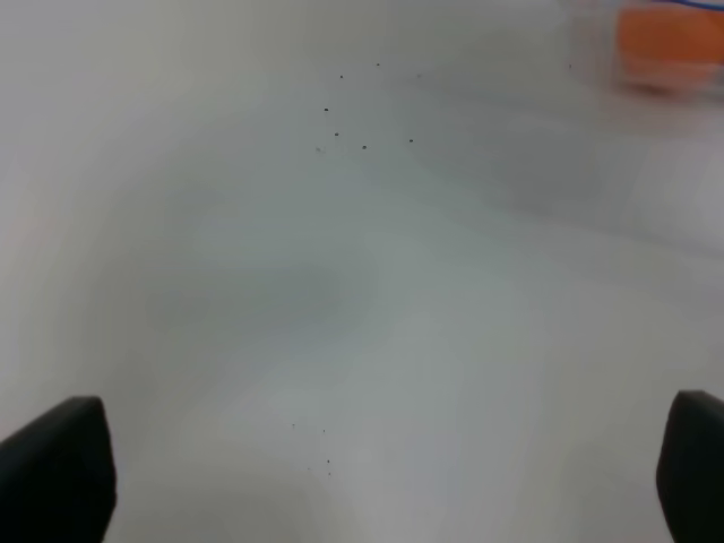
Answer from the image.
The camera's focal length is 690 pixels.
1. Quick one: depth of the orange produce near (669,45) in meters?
0.497m
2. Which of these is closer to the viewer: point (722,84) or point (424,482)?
Point (424,482)
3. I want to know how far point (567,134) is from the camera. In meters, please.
0.478m
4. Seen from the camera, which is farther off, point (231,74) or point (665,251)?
Point (231,74)
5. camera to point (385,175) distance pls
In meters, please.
0.464m
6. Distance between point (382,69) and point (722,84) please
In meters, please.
0.243m
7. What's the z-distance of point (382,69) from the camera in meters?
0.518m
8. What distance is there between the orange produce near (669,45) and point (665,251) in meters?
0.169m
